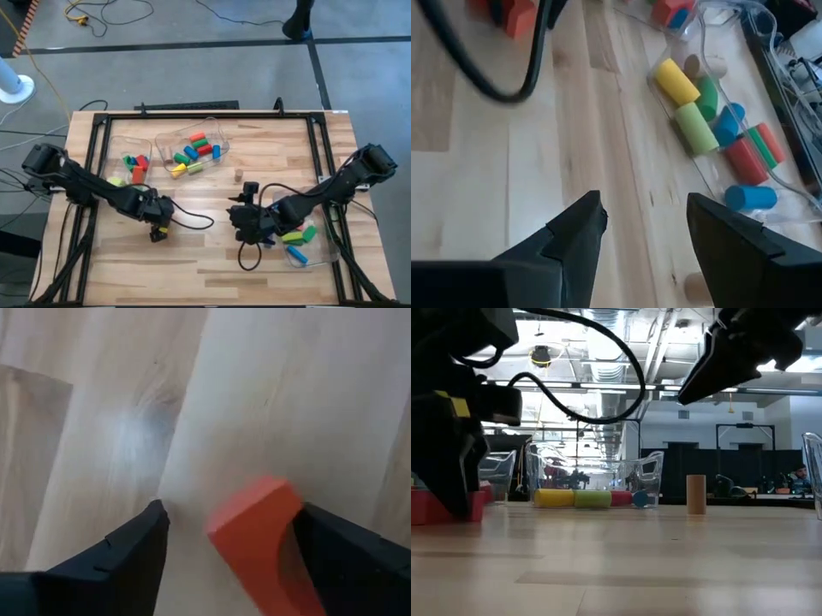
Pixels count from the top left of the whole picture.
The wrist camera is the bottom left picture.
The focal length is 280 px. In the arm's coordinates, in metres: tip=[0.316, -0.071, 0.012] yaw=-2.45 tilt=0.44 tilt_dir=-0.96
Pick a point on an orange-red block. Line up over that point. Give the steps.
Orange-red block: pixel (255, 539)
Spot straight below the gripper: (231, 517)
Error right in the image ≈ 0.006 m
Error up in the image ≈ -0.007 m
Image right, in the arm's axes = (cos(yaw), sin(yaw)) = (cos(-2.45), sin(-2.45)) = (-0.770, -0.638)
Image up, in the arm's axes = (-sin(yaw), cos(yaw)) = (0.638, -0.770)
Move = error right × image right + error up × image up = 0.006 × (-0.770, -0.638) + (-0.007) × (0.638, -0.770) = (-0.009, 0.002) m
Target = tip + move = (0.316, -0.071) + (-0.009, 0.002) = (0.307, -0.069) m
Length of the move = √((-0.009)² + 0.002²) = 0.009 m
Lined up before the move (within 0.02 m)? 0.009 < 0.02, so yes
